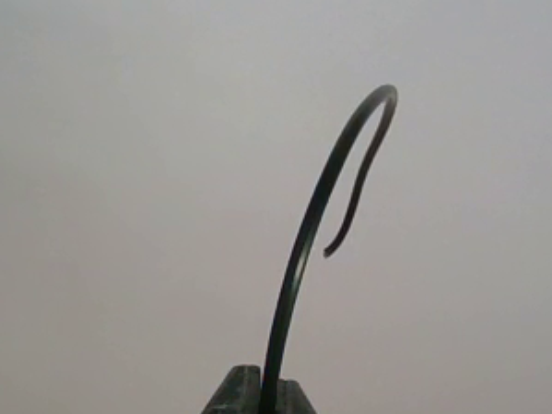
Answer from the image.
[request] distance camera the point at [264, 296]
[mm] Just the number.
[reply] 566
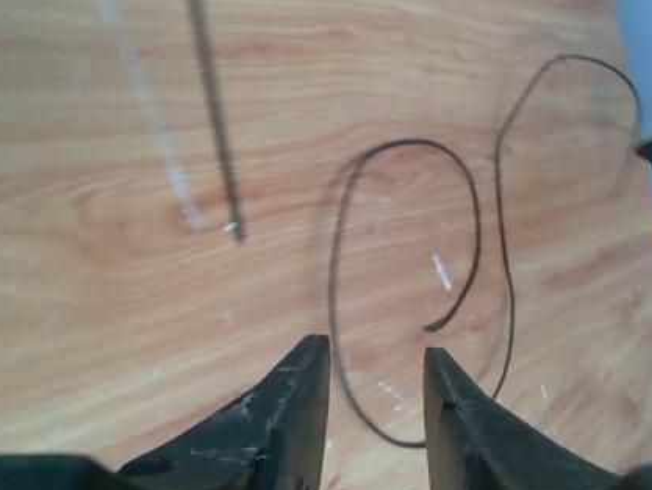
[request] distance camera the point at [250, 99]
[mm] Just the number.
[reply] 330
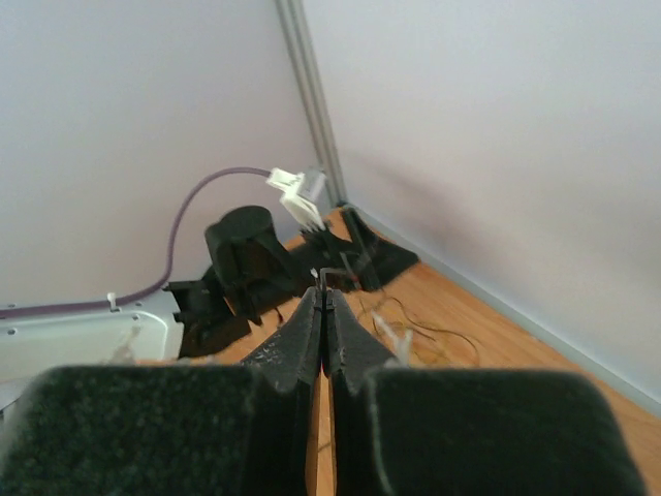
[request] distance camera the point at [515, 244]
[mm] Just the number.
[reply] 557
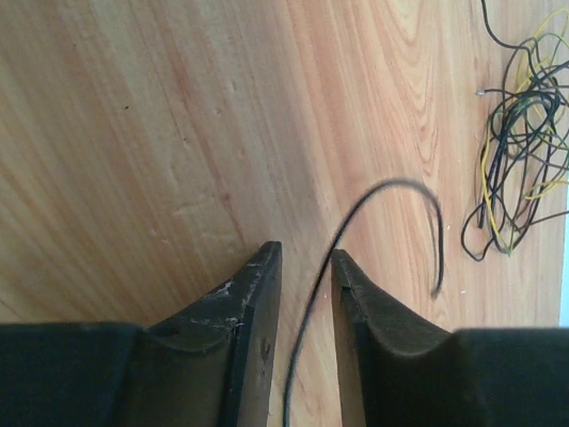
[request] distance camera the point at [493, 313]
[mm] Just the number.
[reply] 352
